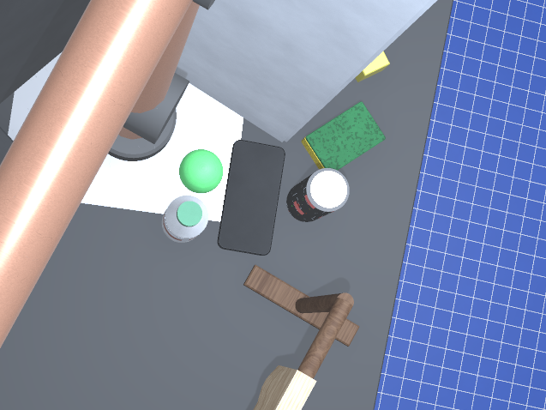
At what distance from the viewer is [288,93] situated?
3.700ft

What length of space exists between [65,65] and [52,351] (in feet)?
2.013

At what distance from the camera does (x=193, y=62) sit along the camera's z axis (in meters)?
1.219

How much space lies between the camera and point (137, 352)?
1261mm

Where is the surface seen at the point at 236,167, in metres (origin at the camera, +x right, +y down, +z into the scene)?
(-0.048, -0.049, 1.303)

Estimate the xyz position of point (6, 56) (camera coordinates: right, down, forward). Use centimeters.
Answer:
(-27.9, -15.6, 103.4)

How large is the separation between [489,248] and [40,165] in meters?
1.648

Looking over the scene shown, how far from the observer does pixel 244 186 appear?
4.272 feet

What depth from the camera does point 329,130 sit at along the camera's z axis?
4.287ft

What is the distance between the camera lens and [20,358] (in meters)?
1.234

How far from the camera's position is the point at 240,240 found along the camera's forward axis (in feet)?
4.241

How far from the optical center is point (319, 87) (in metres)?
1.051

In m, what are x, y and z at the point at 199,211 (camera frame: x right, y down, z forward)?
(-0.088, 0.008, 1.183)

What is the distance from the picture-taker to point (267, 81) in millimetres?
1131
